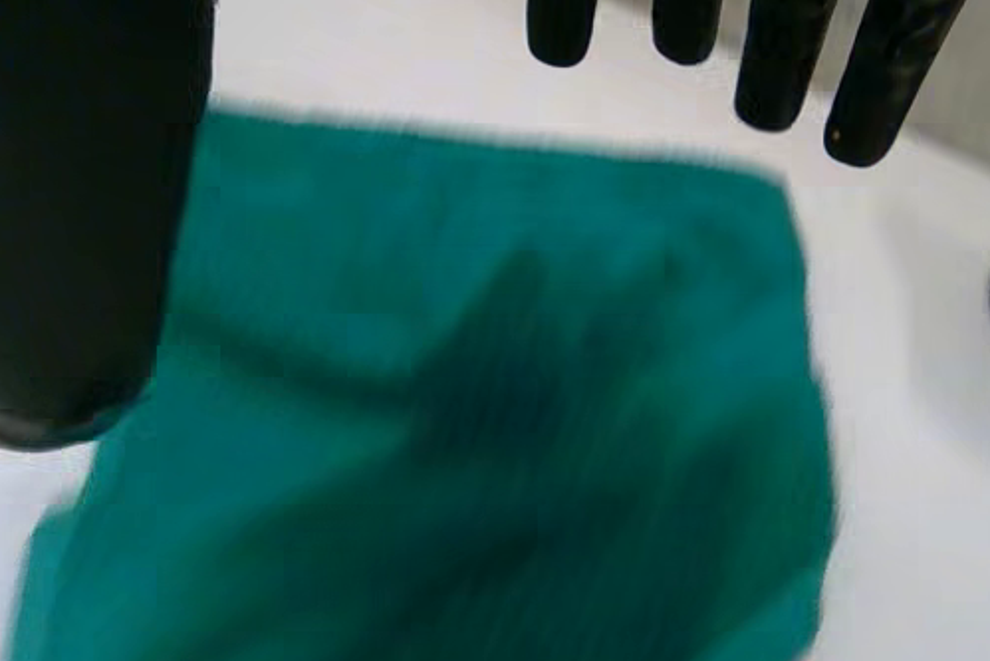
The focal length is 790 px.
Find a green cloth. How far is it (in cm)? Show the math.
Location: (451, 532)
Edge pixels: (94, 464), (830, 545)
Span in the image = √((830 − 94)² + (545 − 464)²) = 740 px
Actual span ≈ 22.1 cm
Depth = focal length × actual span / span in the image = 790 × 22.1 / 740 = 23.6 cm
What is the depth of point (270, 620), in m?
0.185
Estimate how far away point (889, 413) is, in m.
0.318
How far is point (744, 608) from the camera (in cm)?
22.6
